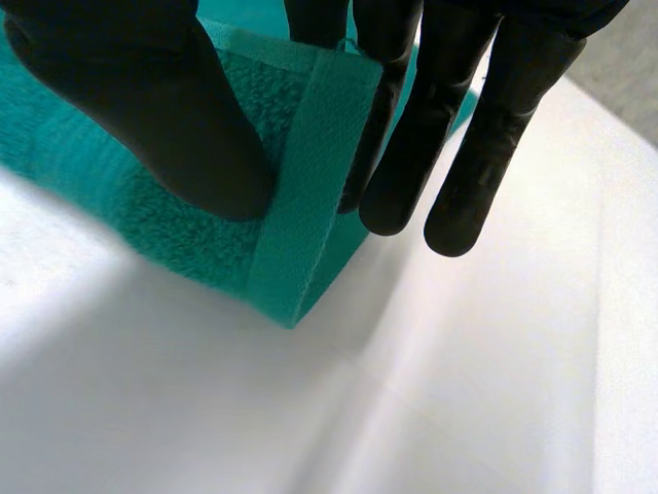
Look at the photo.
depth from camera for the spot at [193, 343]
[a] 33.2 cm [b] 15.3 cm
b
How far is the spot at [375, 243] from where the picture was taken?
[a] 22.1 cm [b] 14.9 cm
a
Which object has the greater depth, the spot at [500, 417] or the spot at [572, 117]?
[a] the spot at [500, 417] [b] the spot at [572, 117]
b
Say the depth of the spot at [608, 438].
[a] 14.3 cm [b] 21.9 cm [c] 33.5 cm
b
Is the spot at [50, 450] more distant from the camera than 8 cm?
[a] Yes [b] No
a
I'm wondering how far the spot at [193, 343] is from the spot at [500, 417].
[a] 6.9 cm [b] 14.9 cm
b
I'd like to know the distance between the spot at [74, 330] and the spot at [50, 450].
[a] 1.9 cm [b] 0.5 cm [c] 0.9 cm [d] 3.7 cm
d
